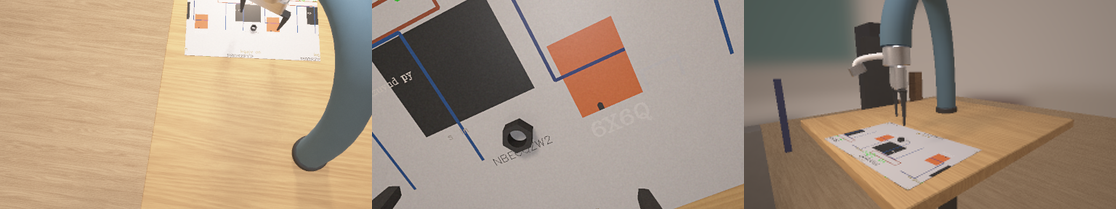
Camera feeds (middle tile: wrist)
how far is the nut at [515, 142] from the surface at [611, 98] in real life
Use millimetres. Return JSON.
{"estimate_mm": 61}
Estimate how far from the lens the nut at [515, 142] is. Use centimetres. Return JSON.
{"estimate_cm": 19.7}
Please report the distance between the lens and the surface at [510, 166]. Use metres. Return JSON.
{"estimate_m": 0.208}
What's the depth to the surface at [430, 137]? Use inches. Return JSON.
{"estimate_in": 8.0}
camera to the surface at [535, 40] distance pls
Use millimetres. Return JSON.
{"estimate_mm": 178}
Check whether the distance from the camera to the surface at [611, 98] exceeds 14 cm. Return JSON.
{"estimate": true}
